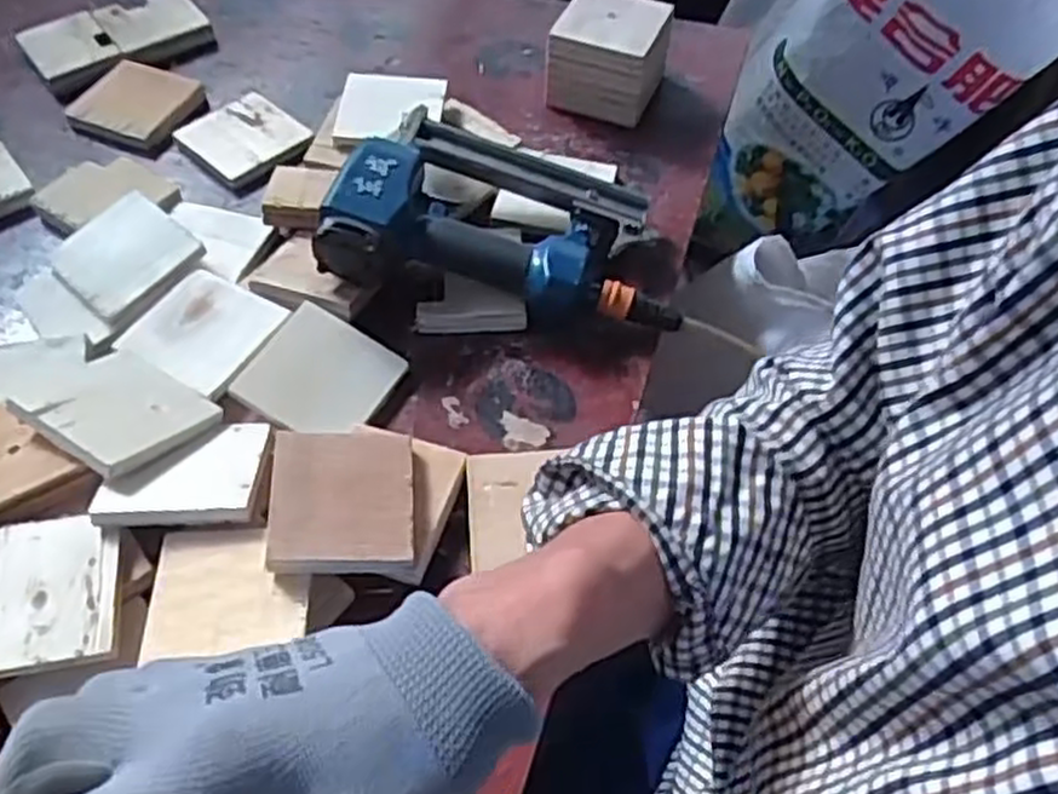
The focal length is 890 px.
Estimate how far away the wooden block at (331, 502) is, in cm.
54.4
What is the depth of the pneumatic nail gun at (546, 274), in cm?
68.2
